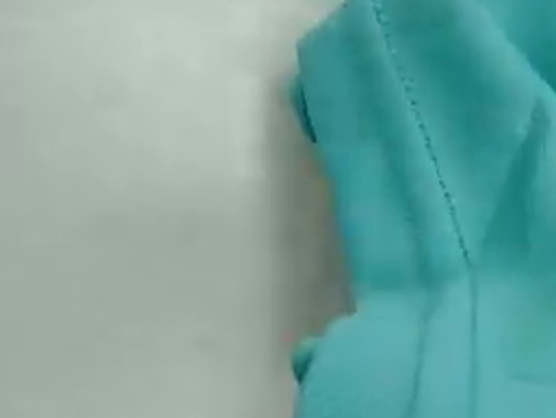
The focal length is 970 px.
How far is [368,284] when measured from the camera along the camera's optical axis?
153 mm

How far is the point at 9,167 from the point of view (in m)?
0.224

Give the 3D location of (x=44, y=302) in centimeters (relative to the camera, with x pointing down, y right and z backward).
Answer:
(2.0, -5.0, -21.9)

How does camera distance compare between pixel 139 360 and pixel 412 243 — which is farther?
pixel 139 360

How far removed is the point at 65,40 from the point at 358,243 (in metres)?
0.095

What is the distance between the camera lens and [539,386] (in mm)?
131

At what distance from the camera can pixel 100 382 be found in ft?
0.700

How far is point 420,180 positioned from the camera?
0.519 ft

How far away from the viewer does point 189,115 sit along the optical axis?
21.3 centimetres

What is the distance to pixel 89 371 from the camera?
21.4 centimetres

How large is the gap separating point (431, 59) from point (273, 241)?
55mm

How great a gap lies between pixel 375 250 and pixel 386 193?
0.035 feet

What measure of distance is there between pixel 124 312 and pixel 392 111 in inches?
3.12

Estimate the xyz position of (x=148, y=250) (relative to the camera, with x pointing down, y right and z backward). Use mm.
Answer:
(9, -27, -213)

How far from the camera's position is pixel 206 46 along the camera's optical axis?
21.3cm

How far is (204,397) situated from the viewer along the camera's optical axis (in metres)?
0.206

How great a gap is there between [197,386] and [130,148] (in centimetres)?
5.3

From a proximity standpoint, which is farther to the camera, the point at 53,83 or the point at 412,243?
the point at 53,83

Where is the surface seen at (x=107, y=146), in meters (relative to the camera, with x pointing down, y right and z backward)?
(-0.013, -0.036, -0.218)

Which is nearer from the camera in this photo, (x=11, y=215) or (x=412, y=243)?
(x=412, y=243)

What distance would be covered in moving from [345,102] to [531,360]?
63 mm
